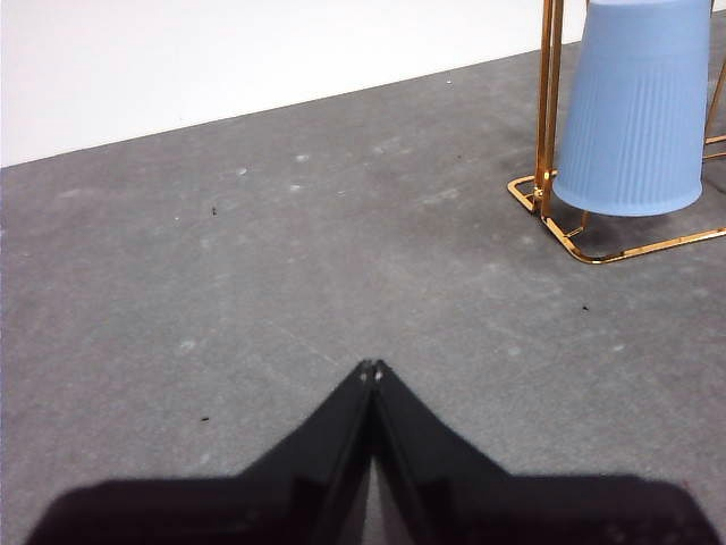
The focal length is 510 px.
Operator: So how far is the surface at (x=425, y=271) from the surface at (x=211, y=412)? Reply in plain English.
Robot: Around 16.3 centimeters.
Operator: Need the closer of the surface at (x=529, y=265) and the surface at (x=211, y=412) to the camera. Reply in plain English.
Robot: The closer one is the surface at (x=211, y=412).
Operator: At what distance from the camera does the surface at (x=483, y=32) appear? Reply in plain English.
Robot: Estimated at 72.0 centimeters.
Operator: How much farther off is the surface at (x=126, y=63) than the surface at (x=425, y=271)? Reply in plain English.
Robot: Approximately 27.6 centimeters.
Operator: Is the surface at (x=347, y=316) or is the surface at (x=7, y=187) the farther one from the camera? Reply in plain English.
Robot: That would be the surface at (x=7, y=187).
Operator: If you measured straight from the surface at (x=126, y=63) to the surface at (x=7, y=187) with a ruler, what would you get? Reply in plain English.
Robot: ~20.1 centimeters
